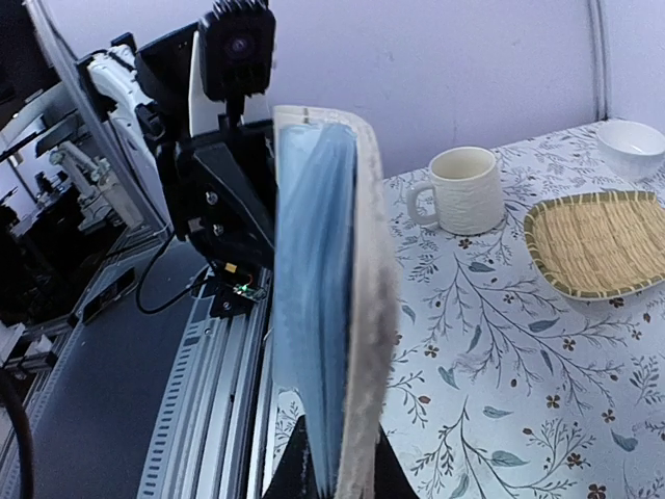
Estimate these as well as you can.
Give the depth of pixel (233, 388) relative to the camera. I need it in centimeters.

Pixel (233, 388) sits about 38.5 cm away.

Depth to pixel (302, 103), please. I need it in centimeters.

The camera is 61.6 cm from pixel (302, 103).

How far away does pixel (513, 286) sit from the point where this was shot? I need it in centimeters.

35.8 cm.

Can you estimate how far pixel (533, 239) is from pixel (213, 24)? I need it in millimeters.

Just about 369 mm.

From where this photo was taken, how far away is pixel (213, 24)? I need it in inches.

Its depth is about 5.5 in.

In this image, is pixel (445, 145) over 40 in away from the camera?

No.

